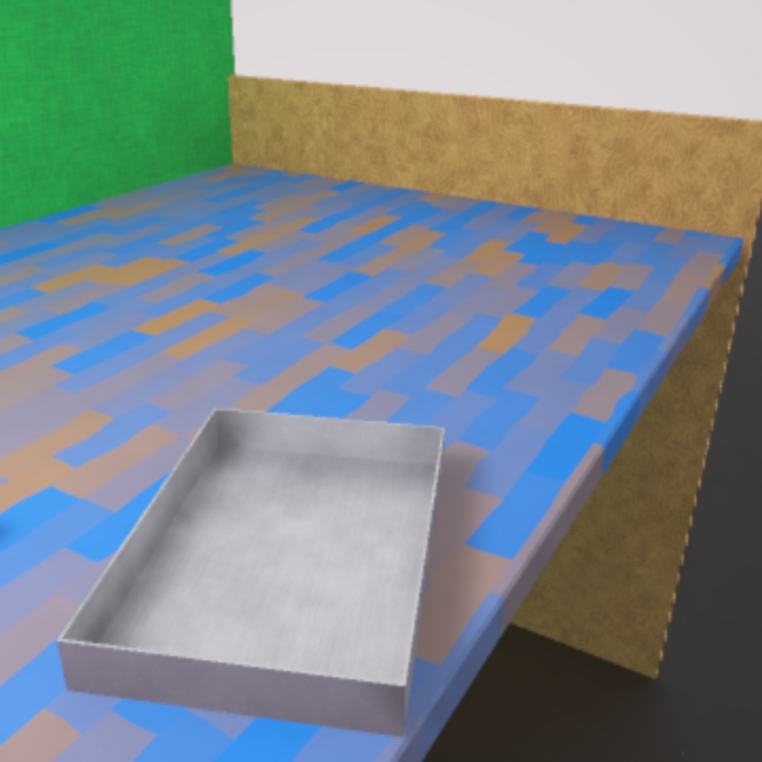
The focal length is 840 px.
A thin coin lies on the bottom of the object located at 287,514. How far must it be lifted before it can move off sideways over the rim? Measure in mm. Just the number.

29

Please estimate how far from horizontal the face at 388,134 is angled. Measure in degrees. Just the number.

90

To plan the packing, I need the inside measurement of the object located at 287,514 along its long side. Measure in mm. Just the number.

223

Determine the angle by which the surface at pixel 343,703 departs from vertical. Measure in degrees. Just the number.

0

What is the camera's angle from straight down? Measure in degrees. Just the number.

64

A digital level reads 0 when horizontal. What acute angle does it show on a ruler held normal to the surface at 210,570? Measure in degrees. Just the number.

90

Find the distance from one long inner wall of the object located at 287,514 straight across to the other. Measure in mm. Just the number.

155

